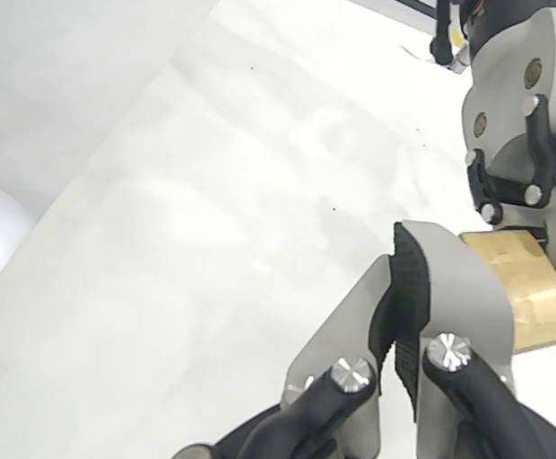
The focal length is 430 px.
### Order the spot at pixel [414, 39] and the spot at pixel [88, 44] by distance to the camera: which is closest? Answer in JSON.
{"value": "spot at pixel [414, 39]"}

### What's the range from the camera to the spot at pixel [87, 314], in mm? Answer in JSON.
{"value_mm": 282}

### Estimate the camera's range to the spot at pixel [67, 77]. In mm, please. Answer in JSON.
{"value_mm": 1546}

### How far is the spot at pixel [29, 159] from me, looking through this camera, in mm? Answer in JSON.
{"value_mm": 1326}

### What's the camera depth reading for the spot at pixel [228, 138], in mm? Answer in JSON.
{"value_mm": 390}

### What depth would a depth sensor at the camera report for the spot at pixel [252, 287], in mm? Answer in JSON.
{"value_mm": 307}

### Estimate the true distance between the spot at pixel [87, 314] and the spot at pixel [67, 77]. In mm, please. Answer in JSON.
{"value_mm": 1484}

